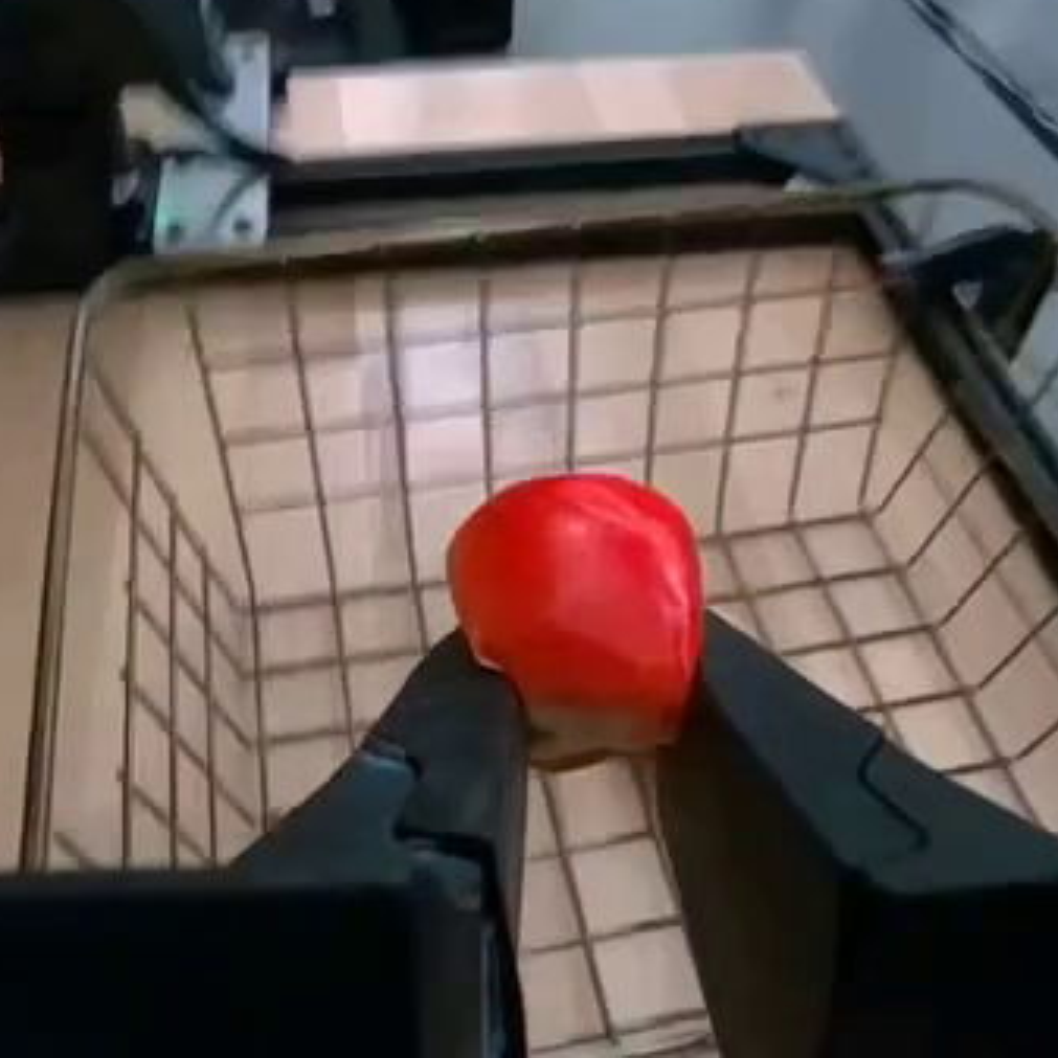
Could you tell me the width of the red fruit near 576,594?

2.2 cm

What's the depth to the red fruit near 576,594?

8.9 cm

